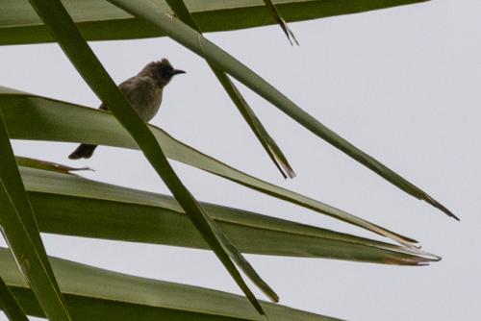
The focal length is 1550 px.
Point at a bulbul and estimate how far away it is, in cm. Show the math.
Location: (139, 96)
Edges: (70, 159), (170, 64)
Apparent size = √((170 - 70)² + (159 - 64)²) = 138 px
True size ≈ 18.0 cm
Distance = focal length × true size / apparent size = 1550 × 18.0 / 138 = 202.2 cm
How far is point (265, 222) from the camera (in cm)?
92.4
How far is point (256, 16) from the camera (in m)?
0.92
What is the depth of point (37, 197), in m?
0.90
